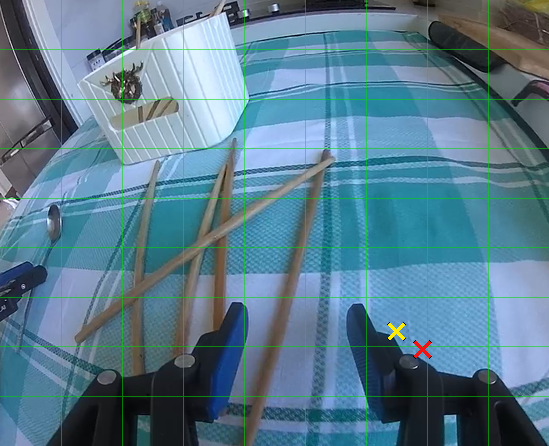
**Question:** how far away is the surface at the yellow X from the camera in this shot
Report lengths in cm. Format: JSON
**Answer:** {"value_cm": 11.8}

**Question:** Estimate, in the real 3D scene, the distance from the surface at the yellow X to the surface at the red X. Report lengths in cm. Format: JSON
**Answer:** {"value_cm": 1.7}

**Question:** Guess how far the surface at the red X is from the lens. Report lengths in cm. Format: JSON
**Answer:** {"value_cm": 10.8}

